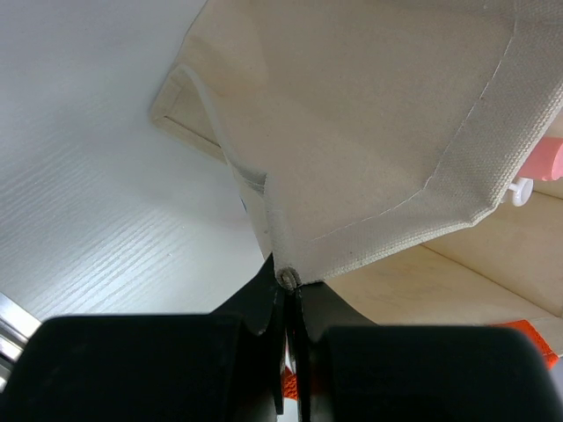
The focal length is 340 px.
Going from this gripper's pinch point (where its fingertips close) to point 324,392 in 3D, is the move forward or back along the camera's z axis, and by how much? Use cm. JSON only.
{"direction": "back", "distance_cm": 10.7}

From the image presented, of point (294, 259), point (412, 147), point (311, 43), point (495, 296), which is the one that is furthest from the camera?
point (495, 296)

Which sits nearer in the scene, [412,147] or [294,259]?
[294,259]

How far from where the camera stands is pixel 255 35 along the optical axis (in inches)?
9.32

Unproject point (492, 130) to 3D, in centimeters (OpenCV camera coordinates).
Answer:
(8.0, -3.1, 13.2)

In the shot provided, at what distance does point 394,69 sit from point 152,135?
0.184 meters

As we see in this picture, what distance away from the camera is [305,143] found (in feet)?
0.594

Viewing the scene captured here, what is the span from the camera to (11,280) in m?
0.235

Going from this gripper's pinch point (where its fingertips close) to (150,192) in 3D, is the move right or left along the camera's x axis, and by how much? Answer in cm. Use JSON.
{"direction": "left", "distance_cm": 10.9}

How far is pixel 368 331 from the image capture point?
34mm

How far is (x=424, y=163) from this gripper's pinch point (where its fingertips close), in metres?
0.073

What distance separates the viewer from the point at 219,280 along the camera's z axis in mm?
334

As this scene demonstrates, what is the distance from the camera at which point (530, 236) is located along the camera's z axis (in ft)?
0.979

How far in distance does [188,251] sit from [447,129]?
0.235 metres

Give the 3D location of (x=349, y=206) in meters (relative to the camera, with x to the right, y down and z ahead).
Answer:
(0.026, -0.002, 0.141)

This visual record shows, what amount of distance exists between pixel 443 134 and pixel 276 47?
5.06 inches

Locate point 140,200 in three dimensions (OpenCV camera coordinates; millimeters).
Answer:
(-115, -8, 271)

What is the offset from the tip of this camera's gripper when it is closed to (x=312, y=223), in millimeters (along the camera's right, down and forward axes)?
(9, -14, -17)

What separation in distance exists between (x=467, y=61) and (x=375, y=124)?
4.7cm

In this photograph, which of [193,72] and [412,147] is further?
[193,72]

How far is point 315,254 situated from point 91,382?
8.9cm

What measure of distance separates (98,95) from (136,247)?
0.388 feet

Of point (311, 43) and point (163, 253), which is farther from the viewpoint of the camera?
point (163, 253)

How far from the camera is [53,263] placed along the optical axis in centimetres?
24.7

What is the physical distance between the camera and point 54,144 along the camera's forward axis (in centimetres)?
22.8

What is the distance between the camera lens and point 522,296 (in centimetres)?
28.2

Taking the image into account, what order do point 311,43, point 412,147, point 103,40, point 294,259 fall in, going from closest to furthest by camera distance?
point 294,259 < point 412,147 < point 311,43 < point 103,40
